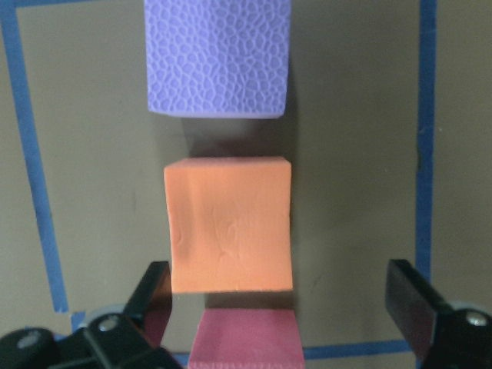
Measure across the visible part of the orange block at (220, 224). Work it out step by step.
Actual size: about 5.5 cm
Endpoints: (170, 225), (289, 223)
Apparent size = sqrt((289 - 170)^2 + (225 - 223)^2) = 119 px
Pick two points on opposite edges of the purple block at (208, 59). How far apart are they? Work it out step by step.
Actual size: about 5.9 cm
Endpoints: (147, 59), (287, 59)
Apparent size = 287 - 147 = 140 px
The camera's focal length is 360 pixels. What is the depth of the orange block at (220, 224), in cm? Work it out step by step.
Depth = focal length * actual size / apparent size = 360 * 5.5 / 119 = 16.6 cm
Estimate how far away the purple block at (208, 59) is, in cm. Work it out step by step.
Depth = focal length * actual size / apparent size = 360 * 5.9 / 140 = 15.2 cm
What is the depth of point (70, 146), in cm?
22.2
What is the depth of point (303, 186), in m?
0.224
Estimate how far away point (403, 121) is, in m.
0.217
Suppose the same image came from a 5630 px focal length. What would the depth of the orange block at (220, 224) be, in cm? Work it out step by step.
Depth = focal length * actual size / apparent size = 5630 * 5.5 / 119 = 260.2 cm
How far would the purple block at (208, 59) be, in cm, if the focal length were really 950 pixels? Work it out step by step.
Depth = focal length * actual size / apparent size = 950 * 5.9 / 140 = 40.0 cm
